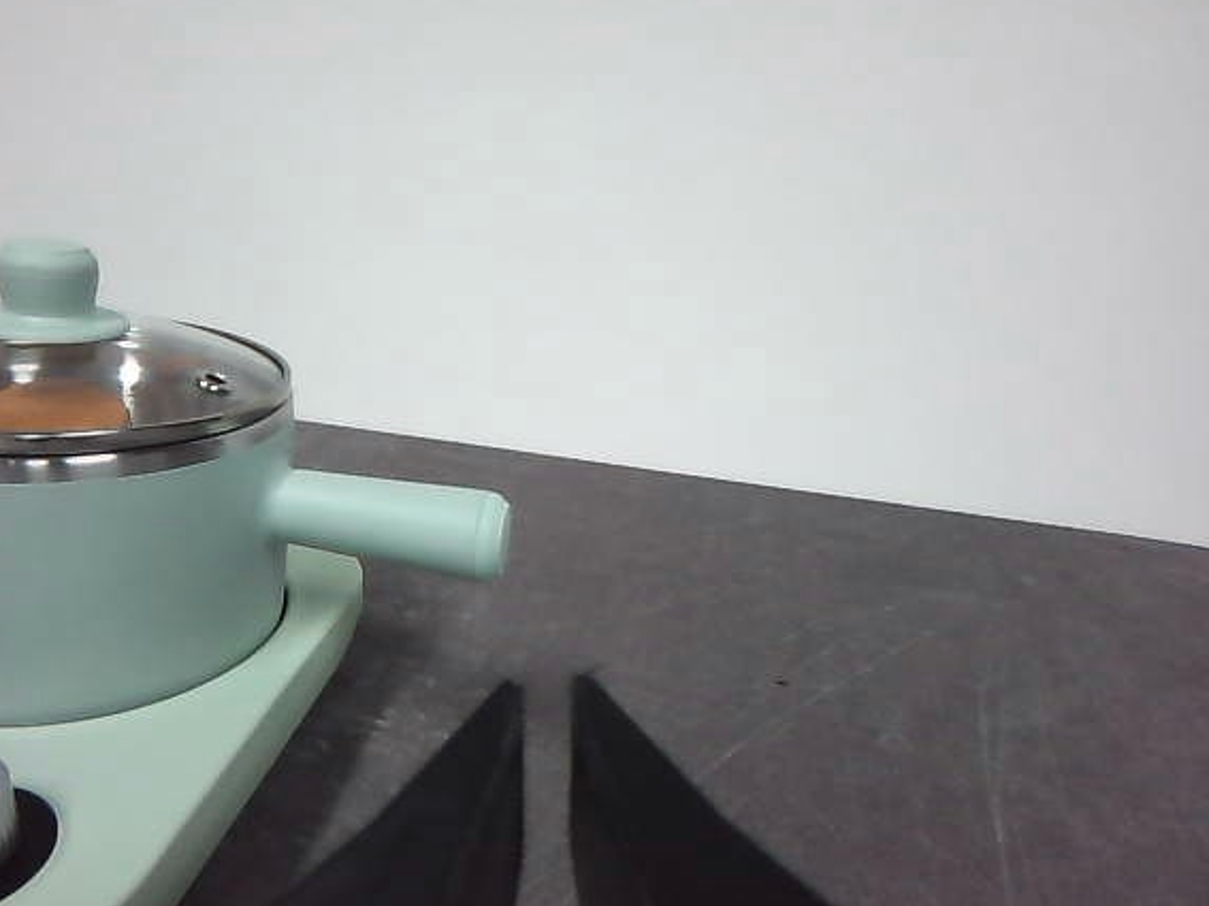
Drag the orange-brown potato horizontally toward the nearest side edge of the frame. Which of its sides is at the back, right or left?
Answer:
right
Would moving the orange-brown potato a bit to the left, as the camera sees it, bring it sideways closer to the pot handle?
Answer:
no
Pushing the pot handle leftward: does that bring it nearer the image centre?
Answer:
no
